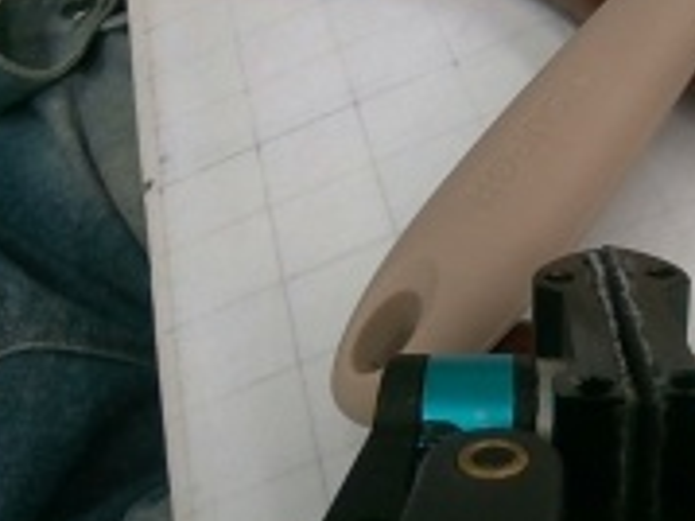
Query: I want to know how far the spot at pixel 126,79 is from the pale spoon at pixel 607,60. Report lengths in millimetres.
Result: Estimated: 280 mm.
Query: Depth of the spot at pixel 665,499 from the viewer in millimetres?
Result: 72 mm from the camera.
Query: What's the distance to the pale spoon at pixel 607,60 from the camera position in millimetres?
Result: It's about 128 mm away.
Query: Of the spot at pixel 126,79 and the spot at pixel 436,33, which lies nearer to the camera?
Result: It's the spot at pixel 436,33.
